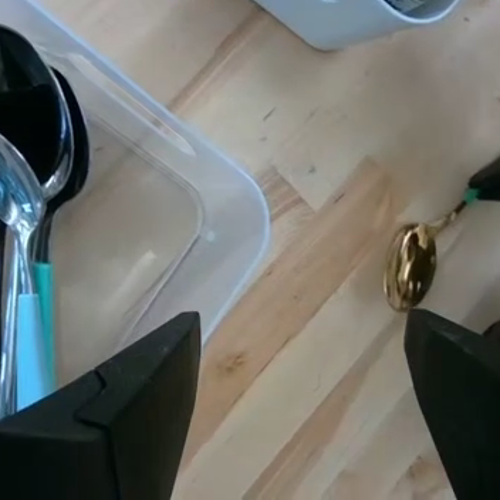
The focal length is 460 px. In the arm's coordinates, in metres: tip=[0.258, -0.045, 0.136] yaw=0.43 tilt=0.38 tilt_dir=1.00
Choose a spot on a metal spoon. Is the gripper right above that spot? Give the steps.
Metal spoon: at (2, 172)
Going straight down, the gripper lands at: (196, 245)
Error right in the picture: about -0.085 m
Error up in the picture: about 0.039 m
Picture right, in the arm's axes = (cos(yaw), sin(yaw)) = (cos(0.43), sin(0.43)) = (0.909, 0.417)
Picture up, in the arm's axes = (-sin(yaw), cos(yaw)) = (-0.417, 0.909)
Move = error right * picture right + error up * picture up = -0.085 * (0.909, 0.417) + 0.039 * (-0.417, 0.909) = (-0.094, 0.000) m
New position = tip + move = (0.258, -0.045) + (-0.094, 0.000) = (0.164, -0.045) m
Distance to move = sqrt((-0.094)^2 + 0.000^2) = 0.094 m
Lined up (within 0.02 m)? 0.094 >= 0.02, so no
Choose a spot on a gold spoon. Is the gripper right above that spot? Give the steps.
Gold spoon: at (409, 272)
Going straight down, the gripper lands at: (196, 245)
Error right in the picture: about 0.135 m
Error up in the picture: about -0.024 m
Picture right, in the arm's axes = (cos(yaw), sin(yaw)) = (cos(0.43), sin(0.43)) = (0.909, 0.417)
Picture up, in the arm's axes = (-sin(yaw), cos(yaw)) = (-0.417, 0.909)
Move = error right * picture right + error up * picture up = 0.135 * (0.909, 0.417) + (-0.024) * (-0.417, 0.909) = (0.133, 0.034) m
New position = tip + move = (0.258, -0.045) + (0.133, 0.034) = (0.391, -0.011) m
Distance to move = sqrt(0.133^2 + 0.034^2) = 0.137 m
Lined up (within 0.02 m)? 0.137 >= 0.02, so no
